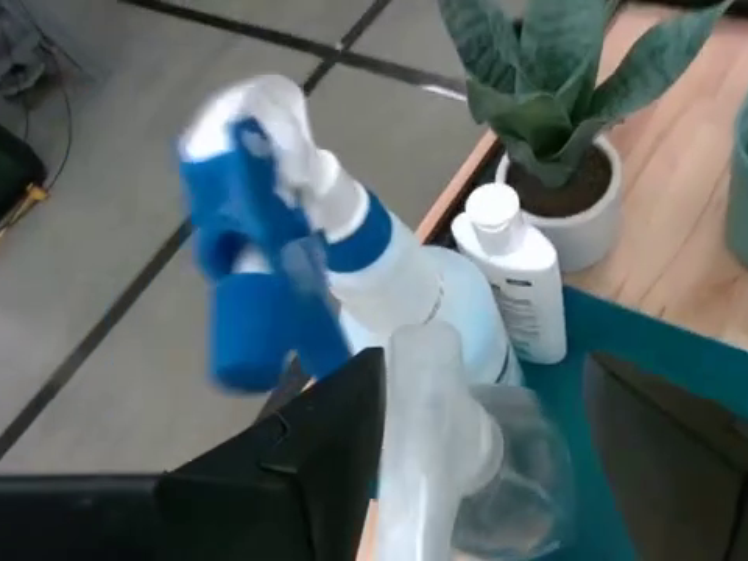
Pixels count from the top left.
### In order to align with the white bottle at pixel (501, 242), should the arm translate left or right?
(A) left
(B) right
(B) right

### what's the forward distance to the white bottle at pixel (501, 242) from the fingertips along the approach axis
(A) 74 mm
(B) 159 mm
(B) 159 mm

